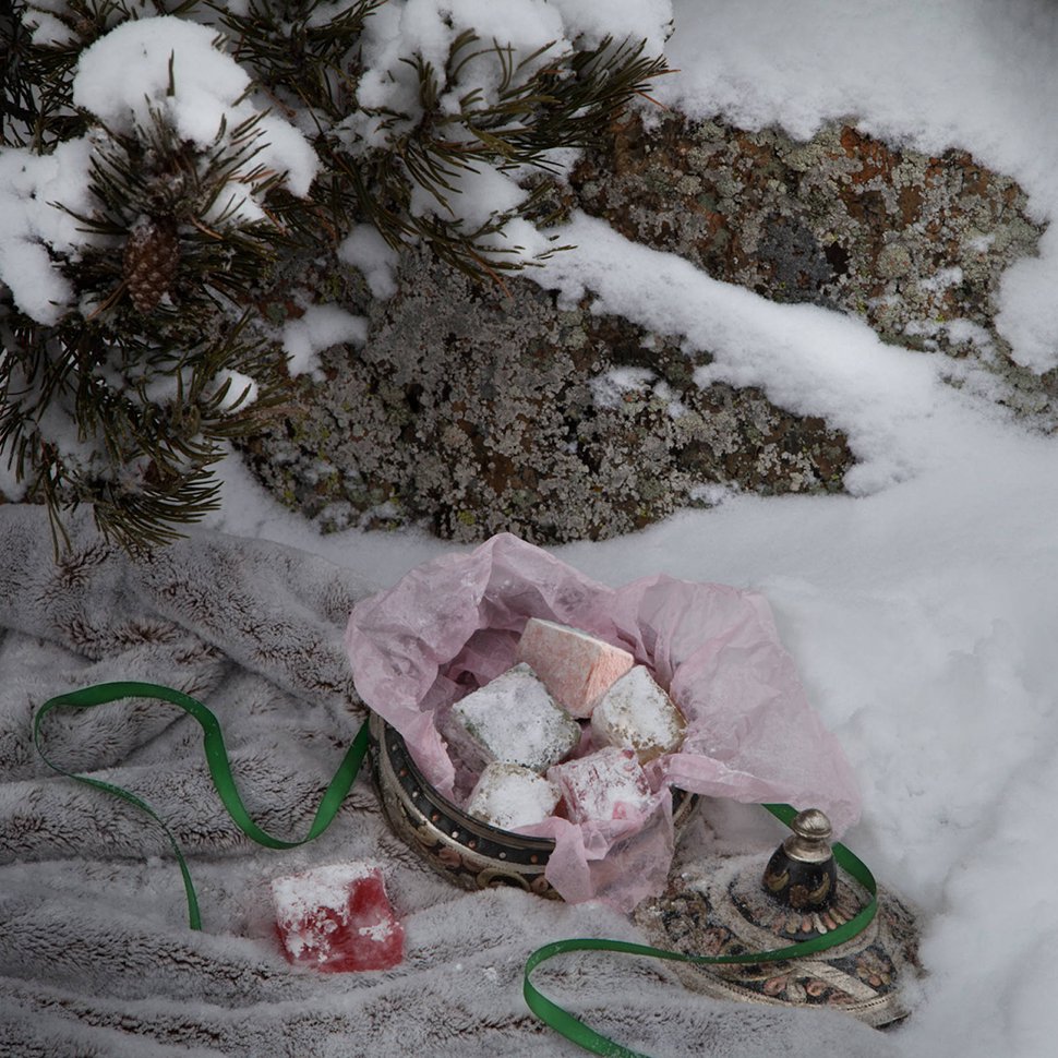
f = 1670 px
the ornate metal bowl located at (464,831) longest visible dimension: 0.104 meters
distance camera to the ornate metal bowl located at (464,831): 0.565 meters
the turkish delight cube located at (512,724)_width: 0.035 meters
